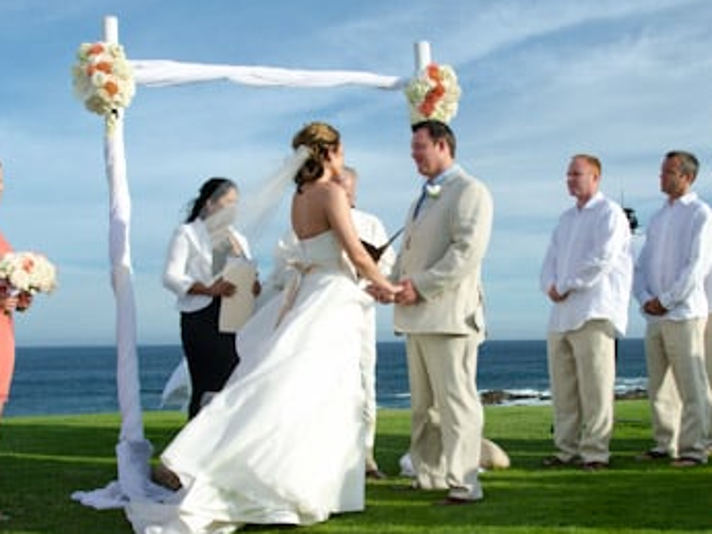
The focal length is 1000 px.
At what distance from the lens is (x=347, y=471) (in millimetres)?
5819

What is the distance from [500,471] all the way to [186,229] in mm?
2931

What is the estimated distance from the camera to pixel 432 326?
6.18m

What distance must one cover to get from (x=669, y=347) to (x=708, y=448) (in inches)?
33.1

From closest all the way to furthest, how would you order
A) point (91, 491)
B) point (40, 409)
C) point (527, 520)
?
point (527, 520) < point (91, 491) < point (40, 409)

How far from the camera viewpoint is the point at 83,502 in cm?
658

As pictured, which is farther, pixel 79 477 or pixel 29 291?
pixel 79 477

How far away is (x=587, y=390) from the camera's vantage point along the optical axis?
7511 millimetres

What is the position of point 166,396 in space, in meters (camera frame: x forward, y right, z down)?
(8.41, -1.59, 1.09)

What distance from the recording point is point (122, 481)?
678 cm

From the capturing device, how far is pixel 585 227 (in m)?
7.79

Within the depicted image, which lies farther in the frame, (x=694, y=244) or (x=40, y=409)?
(x=40, y=409)

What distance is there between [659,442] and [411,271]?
2911 mm

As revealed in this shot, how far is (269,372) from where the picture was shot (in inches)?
224

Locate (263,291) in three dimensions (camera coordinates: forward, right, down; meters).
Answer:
(7.37, -0.68, 0.18)

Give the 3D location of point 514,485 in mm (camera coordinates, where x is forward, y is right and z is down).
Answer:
(6691, 1082, 1490)

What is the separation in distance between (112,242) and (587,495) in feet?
12.3

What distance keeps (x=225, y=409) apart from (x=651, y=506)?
8.37ft

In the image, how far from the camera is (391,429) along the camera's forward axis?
10580 mm

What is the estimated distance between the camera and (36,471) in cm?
798

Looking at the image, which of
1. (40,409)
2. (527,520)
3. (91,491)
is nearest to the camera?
(527,520)

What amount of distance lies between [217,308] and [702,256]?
372 cm
